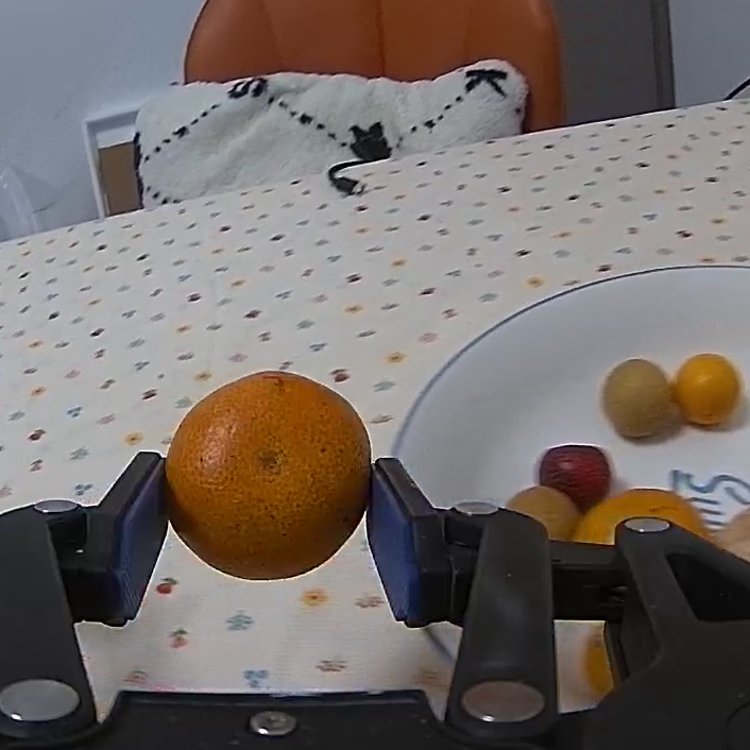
(1) I'm wondering whether the orange located at (270, 455) is less wide than 2 inches.
(1) No
(2) Yes
Solution: 2
